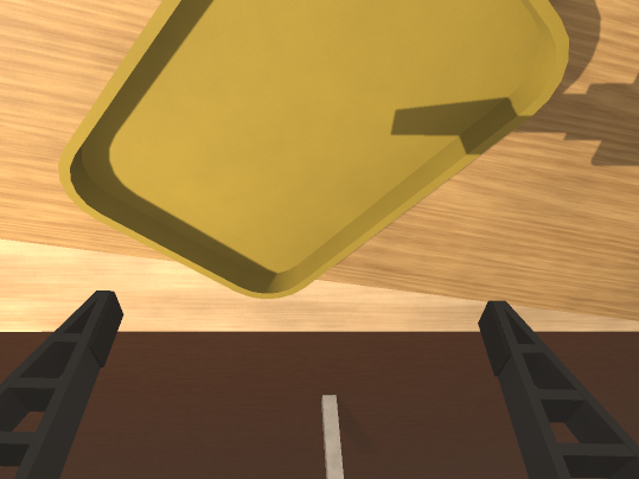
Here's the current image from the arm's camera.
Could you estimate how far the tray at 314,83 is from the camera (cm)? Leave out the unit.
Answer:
19.5
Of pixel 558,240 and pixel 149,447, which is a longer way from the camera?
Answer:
pixel 149,447
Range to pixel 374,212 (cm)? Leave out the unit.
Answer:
23.9
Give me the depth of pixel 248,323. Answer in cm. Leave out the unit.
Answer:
31.5
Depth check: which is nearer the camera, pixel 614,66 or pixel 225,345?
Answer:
pixel 614,66
